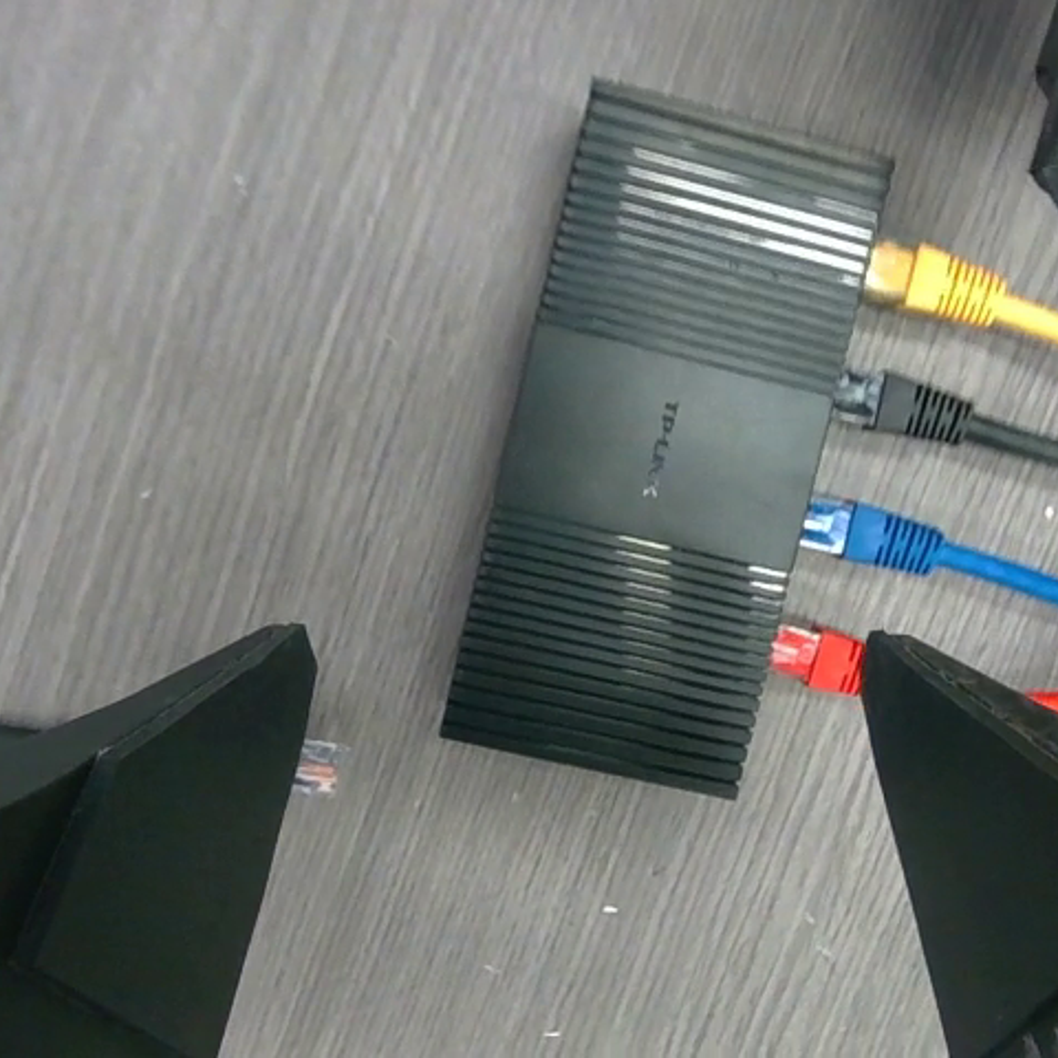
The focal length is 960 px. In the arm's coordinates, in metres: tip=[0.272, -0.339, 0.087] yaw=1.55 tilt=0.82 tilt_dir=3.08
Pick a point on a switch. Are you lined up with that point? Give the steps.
Switch: pixel (668, 441)
Spot straight below the gripper: (574, 607)
Offset right in the image ≈ 0.019 m
Offset up in the image ≈ 0.033 m
Image right, in the arm's axes = (cos(yaw), sin(yaw)) = (cos(1.55), sin(1.55)) = (0.021, 1.000)
Image up, in the arm's axes = (-sin(yaw), cos(yaw)) = (-1.000, 0.021)
Move = offset right * image right + offset up * image up = 0.019 * (0.021, 1.000) + 0.033 * (-1.000, 0.021) = (-0.033, 0.020) m
New position = tip + move = (0.272, -0.339) + (-0.033, 0.020) = (0.239, -0.319) m
Distance to move = sqrt((-0.033)^2 + 0.020^2) = 0.039 m
Lined up (within 0.02 m)? 0.039 >= 0.02, so no
